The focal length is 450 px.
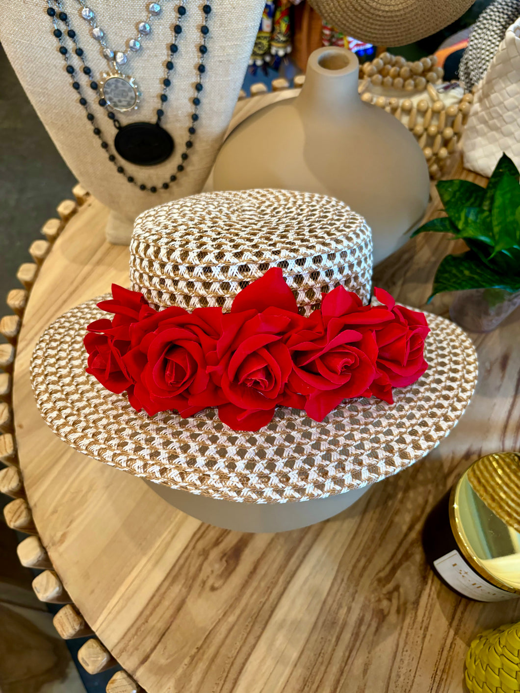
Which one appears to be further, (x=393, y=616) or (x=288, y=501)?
(x=393, y=616)

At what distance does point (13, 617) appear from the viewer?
2.06 ft

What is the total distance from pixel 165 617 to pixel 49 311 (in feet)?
1.36

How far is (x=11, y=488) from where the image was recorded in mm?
485

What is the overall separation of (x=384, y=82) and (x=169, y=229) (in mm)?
517

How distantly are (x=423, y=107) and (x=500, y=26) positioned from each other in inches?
8.6

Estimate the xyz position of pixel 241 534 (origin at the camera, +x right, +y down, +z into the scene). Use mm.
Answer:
(-19, 193, 462)

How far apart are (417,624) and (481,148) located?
0.61m

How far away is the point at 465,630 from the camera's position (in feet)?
1.34

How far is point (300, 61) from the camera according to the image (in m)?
1.23

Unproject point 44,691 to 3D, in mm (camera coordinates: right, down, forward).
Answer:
(-286, 458, 600)

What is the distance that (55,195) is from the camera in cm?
138

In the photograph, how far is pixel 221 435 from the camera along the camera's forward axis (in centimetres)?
32

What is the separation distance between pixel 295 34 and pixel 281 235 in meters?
1.14

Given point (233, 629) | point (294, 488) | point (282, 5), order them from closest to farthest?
point (294, 488) < point (233, 629) < point (282, 5)

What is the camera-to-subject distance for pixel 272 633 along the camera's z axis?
0.41 meters

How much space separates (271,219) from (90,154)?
1.02ft

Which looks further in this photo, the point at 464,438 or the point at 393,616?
the point at 464,438

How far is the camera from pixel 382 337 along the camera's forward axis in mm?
303

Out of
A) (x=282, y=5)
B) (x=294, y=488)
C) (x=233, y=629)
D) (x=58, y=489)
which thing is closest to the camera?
(x=294, y=488)

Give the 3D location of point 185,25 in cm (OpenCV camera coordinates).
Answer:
(-8, -33, 47)

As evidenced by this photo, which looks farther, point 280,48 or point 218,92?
point 280,48

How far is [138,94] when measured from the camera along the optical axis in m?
0.50
